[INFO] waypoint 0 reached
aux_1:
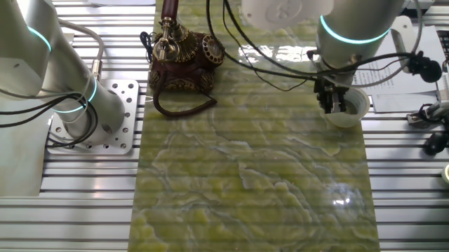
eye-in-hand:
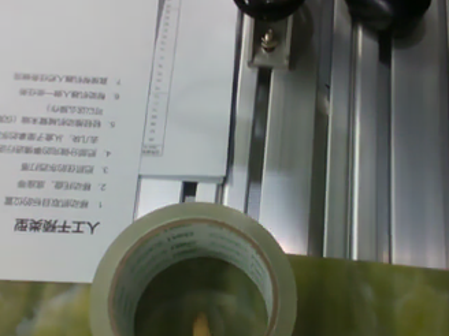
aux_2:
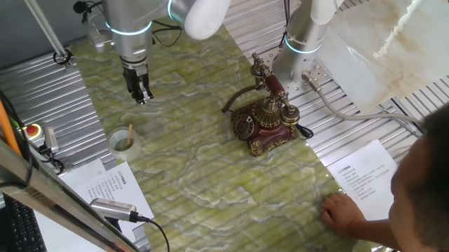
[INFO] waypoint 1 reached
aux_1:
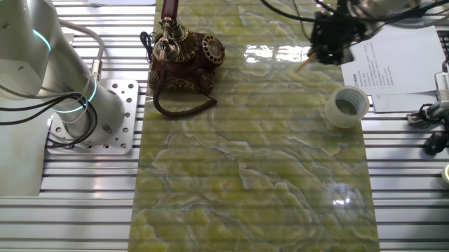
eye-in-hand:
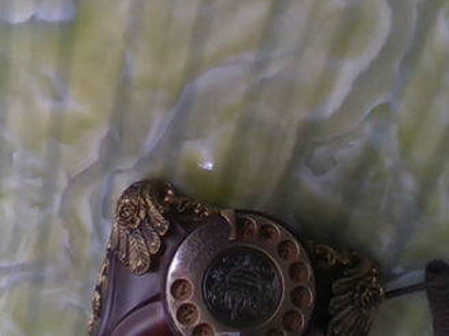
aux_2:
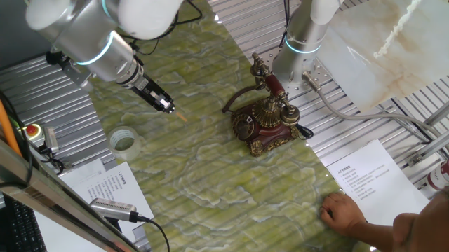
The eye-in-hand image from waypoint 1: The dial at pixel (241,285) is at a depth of 33.7 centimetres.
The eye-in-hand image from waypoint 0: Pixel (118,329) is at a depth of 28.9 centimetres.
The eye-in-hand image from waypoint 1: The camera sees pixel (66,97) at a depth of 40.2 centimetres.
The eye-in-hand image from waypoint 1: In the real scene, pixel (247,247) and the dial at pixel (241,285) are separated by 2.1 centimetres, point to point.
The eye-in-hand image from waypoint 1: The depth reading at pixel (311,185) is 39.7 centimetres.
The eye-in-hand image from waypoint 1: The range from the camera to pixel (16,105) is 41.1 centimetres.
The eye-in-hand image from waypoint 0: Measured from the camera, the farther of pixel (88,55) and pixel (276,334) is pixel (88,55).
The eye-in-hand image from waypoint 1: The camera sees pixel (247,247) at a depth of 34.1 centimetres.
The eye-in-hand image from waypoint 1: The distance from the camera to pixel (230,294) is 33.6 centimetres.
